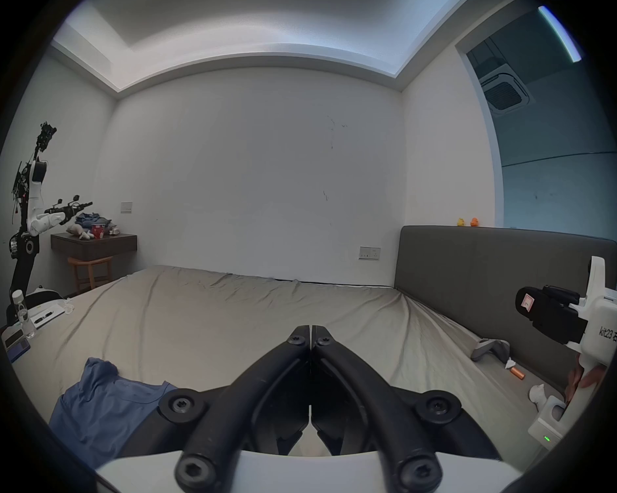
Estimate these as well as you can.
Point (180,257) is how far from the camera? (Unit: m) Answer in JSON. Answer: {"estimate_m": 1.249}
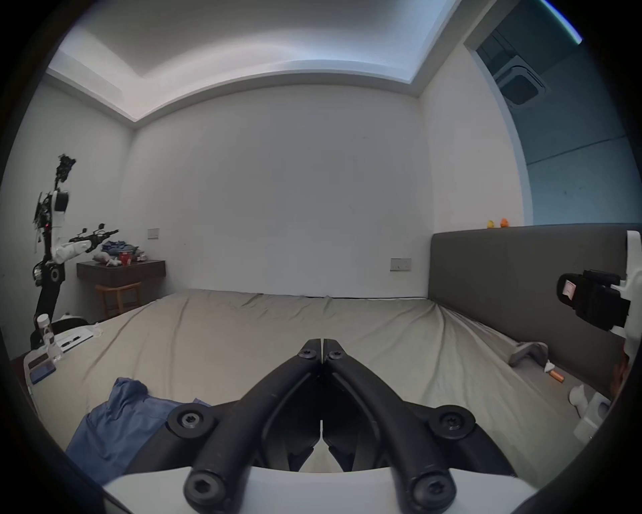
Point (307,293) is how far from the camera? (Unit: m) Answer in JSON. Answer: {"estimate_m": 1.353}
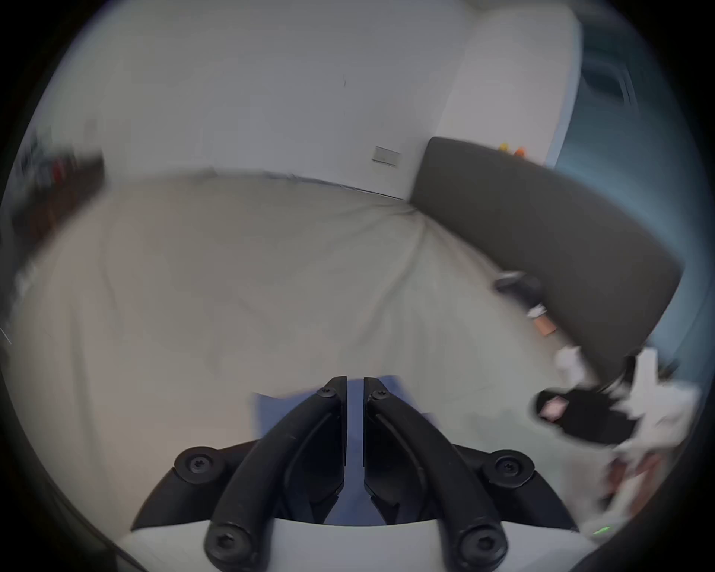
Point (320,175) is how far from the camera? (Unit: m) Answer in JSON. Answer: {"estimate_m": 1.150}
